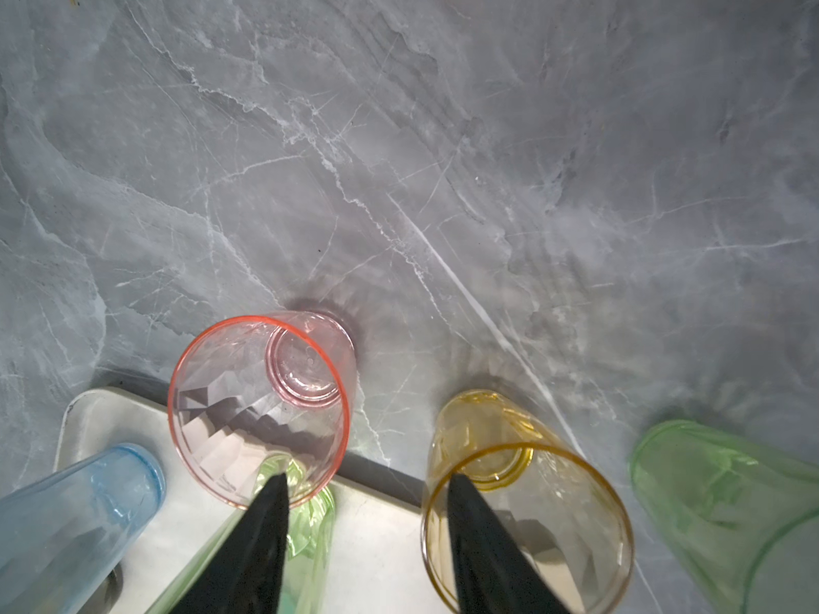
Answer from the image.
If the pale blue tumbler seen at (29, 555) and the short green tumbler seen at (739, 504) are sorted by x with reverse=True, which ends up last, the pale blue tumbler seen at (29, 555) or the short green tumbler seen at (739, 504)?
the pale blue tumbler

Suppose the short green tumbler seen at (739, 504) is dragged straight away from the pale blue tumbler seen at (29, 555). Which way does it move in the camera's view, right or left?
right

